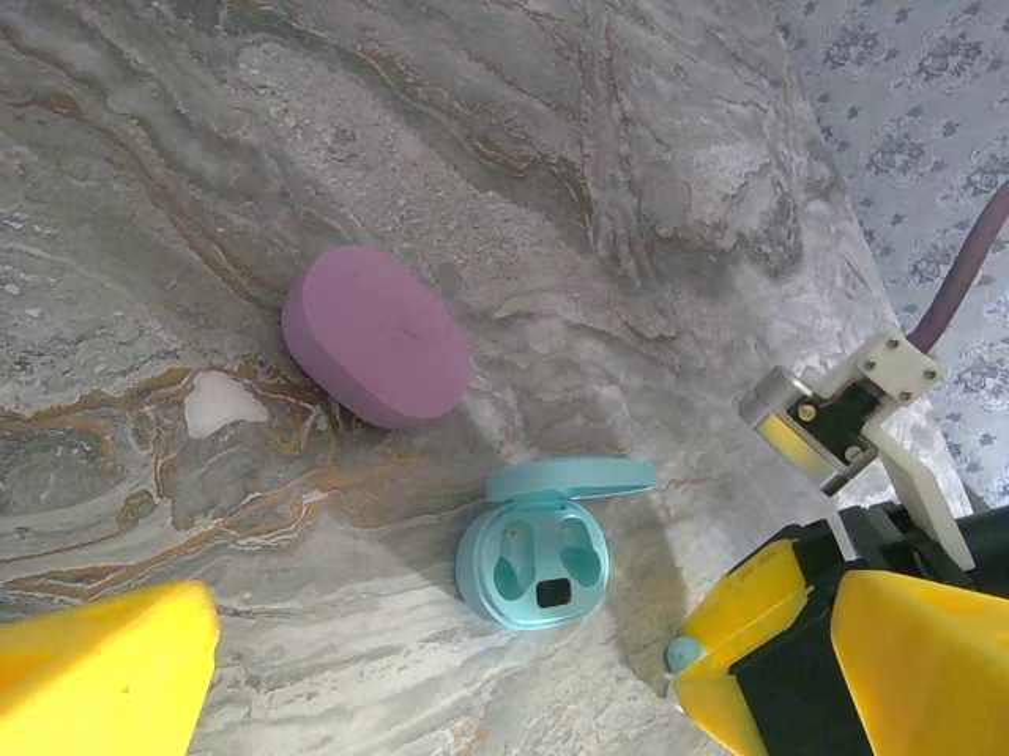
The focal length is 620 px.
> Exceeds 2 centimeters in width: the pink case at <376, 334>?
yep
> Distance from the teal case at <536, 558> to the pink case at <376, 334>? [centimeters] No need to be exact.
9
